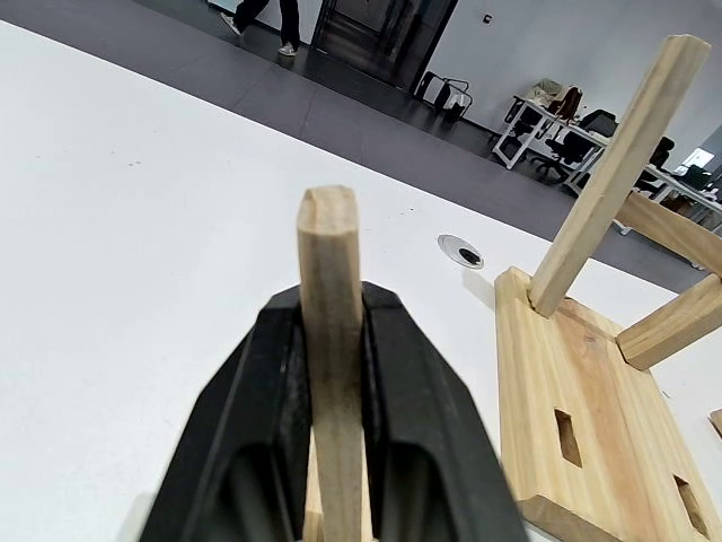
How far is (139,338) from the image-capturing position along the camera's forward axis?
176 millimetres

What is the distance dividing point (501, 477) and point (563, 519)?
18.2 centimetres

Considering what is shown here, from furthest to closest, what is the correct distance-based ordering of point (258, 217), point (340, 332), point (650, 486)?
point (258, 217) > point (650, 486) > point (340, 332)

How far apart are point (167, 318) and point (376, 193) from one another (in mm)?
304

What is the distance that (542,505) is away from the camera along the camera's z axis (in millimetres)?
178

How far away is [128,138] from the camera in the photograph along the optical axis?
1.000 feet

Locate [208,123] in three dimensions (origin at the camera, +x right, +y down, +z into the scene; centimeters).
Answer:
(-17.0, -18.2, 38.8)

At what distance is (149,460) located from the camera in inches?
5.54

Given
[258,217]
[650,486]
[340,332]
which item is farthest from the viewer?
[258,217]

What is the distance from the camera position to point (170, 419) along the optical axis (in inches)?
6.10

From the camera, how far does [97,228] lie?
217 millimetres

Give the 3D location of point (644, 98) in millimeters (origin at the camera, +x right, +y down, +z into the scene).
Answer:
(208, -135, 246)

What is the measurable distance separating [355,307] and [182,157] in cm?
32.0

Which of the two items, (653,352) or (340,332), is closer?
(340,332)

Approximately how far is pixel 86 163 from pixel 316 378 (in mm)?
292

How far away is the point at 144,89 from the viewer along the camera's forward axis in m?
0.388

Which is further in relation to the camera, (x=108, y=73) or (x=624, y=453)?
(x=108, y=73)

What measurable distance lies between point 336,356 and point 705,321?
0.356 metres

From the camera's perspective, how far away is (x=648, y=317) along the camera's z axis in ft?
1.036

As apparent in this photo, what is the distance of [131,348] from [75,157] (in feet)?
0.610

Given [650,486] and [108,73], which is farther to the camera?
[108,73]

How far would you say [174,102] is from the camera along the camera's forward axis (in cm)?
39.5

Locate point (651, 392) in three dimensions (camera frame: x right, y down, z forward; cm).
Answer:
(25.1, 9.3, 29.3)
